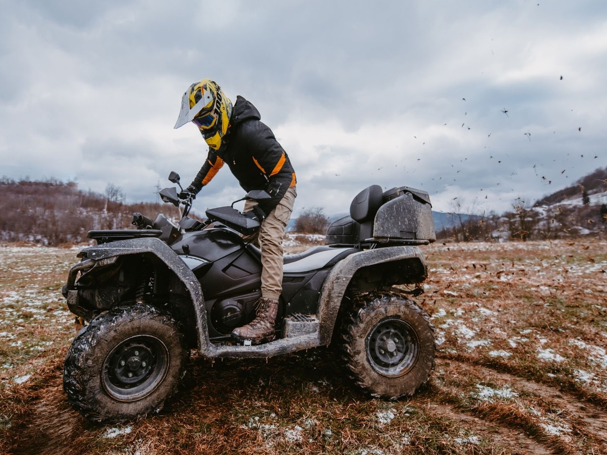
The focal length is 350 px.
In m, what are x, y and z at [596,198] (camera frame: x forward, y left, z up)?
(22.20, -17.01, 1.68)

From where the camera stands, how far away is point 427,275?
3.26 metres

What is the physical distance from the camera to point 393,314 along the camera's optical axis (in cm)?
313

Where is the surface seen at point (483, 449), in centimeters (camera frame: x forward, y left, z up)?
(234, -114, -143)

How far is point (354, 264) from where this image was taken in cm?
308

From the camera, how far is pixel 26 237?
42.9m

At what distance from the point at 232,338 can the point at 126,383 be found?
84cm

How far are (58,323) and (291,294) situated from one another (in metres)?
4.18

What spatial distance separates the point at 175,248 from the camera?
2.95 meters

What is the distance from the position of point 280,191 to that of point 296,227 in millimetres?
18612

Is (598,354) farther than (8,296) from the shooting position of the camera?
No

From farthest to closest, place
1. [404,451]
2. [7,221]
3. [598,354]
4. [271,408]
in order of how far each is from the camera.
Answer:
1. [7,221]
2. [598,354]
3. [271,408]
4. [404,451]

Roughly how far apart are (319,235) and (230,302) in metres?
17.1

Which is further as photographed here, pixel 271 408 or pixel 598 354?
pixel 598 354

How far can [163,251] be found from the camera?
252 centimetres

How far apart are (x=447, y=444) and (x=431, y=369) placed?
2.82 feet

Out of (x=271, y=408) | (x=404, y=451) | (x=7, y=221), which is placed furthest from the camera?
(x=7, y=221)

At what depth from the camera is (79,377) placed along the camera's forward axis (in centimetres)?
222

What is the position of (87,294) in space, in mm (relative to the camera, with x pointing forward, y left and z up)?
(2684, 1724, -535)

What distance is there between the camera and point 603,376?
353 centimetres

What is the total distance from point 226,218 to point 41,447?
2.08m

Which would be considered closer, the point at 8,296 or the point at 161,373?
the point at 161,373

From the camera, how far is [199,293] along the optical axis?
102 inches
